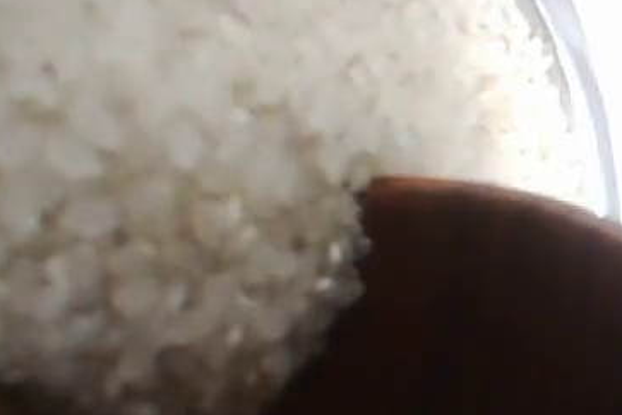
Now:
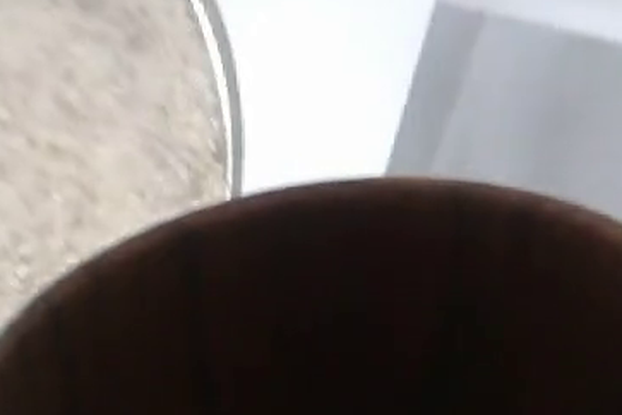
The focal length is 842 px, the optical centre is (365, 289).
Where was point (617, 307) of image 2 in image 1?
moved
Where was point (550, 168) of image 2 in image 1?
out of view
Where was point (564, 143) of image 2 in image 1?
out of view
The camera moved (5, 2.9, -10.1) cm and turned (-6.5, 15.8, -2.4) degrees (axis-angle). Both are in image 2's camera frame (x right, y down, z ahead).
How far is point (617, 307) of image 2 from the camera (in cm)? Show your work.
In image 1: it moved, so can't triangulate
Depth by eye ≈ 10.0 cm
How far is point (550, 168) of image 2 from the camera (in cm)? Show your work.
In image 1: out of view, so can't triangulate
Depth by eye ≈ 58.4 cm
